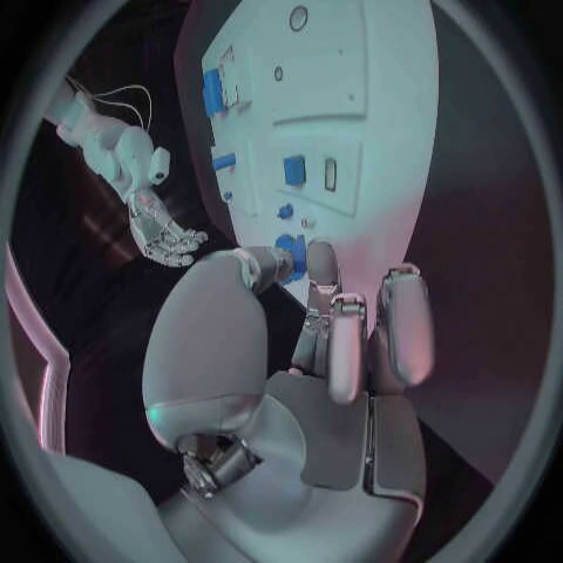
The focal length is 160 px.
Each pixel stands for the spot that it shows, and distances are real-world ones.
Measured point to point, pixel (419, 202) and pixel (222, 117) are 315 millimeters apart.
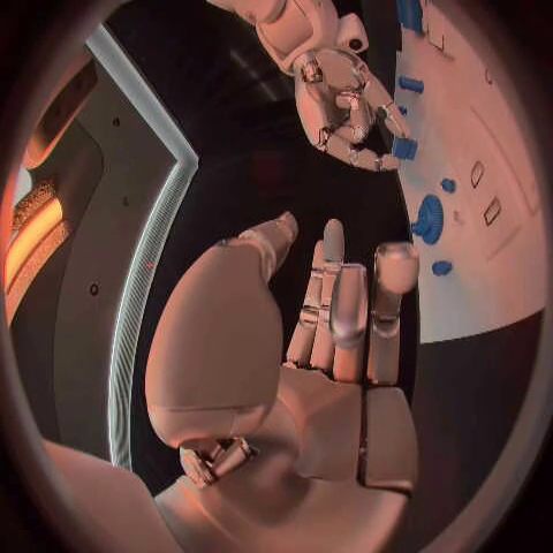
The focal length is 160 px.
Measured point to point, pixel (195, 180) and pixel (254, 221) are 1089 millimeters apart.
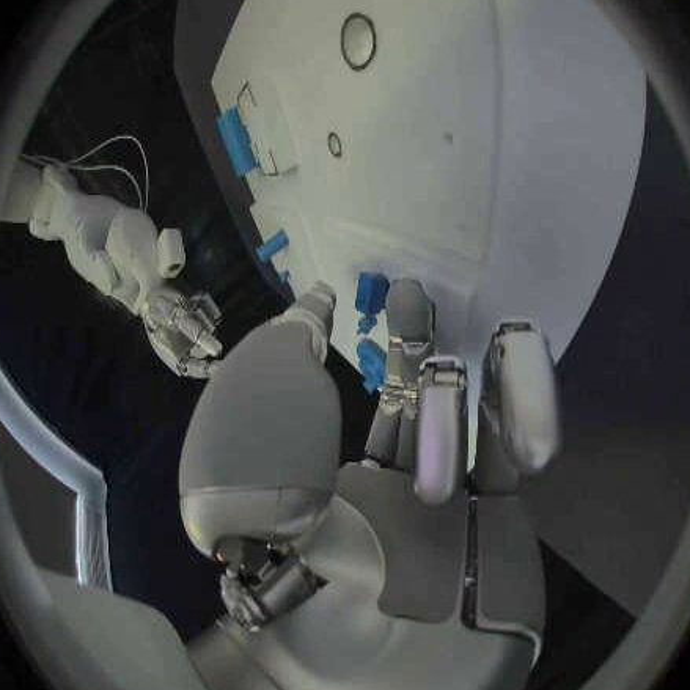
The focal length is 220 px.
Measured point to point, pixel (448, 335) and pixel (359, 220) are 84 millimeters apart.
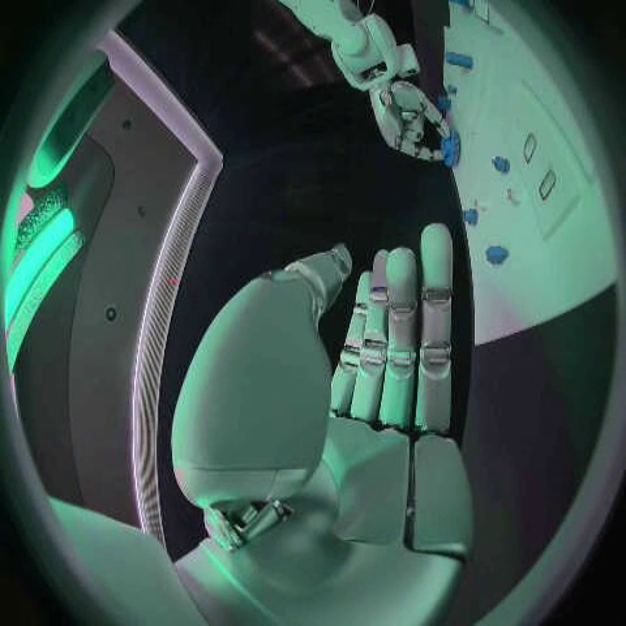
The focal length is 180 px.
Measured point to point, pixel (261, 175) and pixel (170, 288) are 951 millimeters apart.
